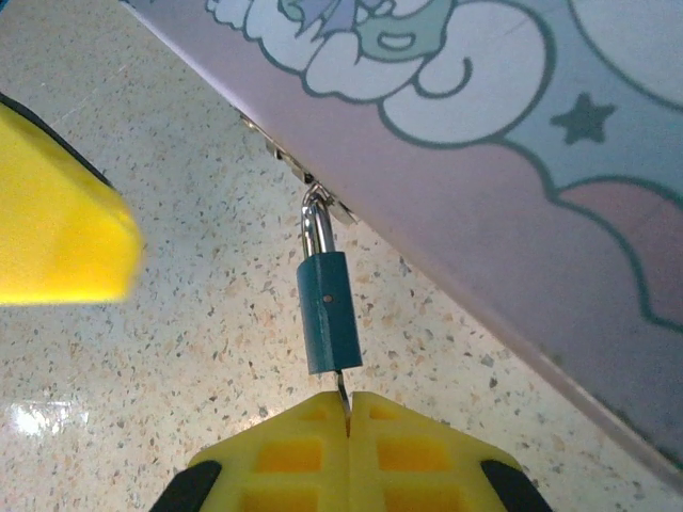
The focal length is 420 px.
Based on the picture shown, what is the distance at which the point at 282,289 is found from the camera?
149 millimetres

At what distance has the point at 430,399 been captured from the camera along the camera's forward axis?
113 mm

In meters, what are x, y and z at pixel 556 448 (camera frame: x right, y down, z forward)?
(0.050, 0.044, 0.096)

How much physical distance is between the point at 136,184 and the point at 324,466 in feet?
0.649

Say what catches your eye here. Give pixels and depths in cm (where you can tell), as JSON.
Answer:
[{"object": "speckled table", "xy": [160, 320], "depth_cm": 17.4}, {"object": "cartoon-printed tin", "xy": [512, 160]}, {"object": "padlock", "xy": [327, 312], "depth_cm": 8.4}, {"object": "key", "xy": [342, 393], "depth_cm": 8.9}]

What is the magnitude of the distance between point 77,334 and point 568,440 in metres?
0.206

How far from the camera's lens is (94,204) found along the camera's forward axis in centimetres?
9.7

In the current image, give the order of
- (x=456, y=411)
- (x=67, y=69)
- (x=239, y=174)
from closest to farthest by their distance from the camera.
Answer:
(x=456, y=411) < (x=239, y=174) < (x=67, y=69)

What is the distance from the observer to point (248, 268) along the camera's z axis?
16.0 centimetres

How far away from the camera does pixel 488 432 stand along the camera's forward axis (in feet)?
0.341

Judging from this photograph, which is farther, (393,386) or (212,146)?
(212,146)

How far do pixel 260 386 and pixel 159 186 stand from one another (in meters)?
0.120

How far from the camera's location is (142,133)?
0.229 m

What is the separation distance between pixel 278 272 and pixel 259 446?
87mm

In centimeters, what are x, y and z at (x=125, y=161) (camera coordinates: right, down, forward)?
(-11.9, -5.4, 22.7)

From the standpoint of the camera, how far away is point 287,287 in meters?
0.148

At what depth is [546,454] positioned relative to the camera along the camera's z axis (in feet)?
0.318

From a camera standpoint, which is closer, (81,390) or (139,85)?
(81,390)
